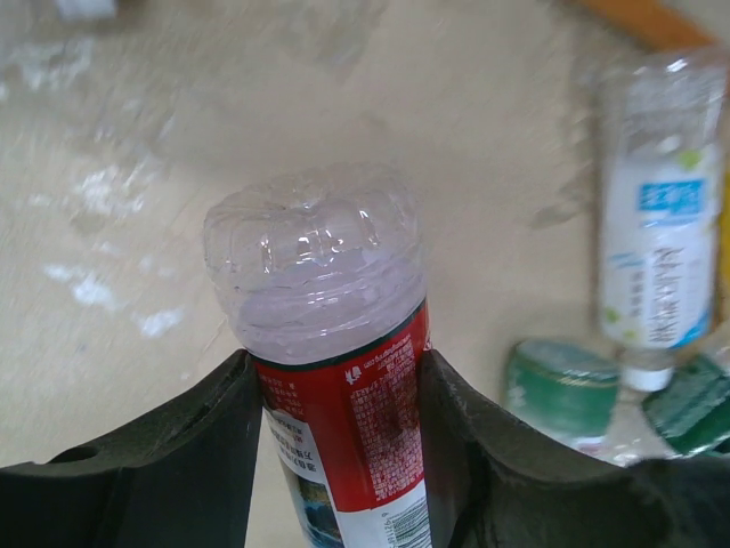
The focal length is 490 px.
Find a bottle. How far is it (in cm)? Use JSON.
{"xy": [664, 94], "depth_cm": 26.0}
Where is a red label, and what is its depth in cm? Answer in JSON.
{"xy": [348, 394], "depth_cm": 12.9}
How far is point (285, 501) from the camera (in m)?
0.310
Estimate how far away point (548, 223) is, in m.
0.322
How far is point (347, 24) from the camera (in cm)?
26.2
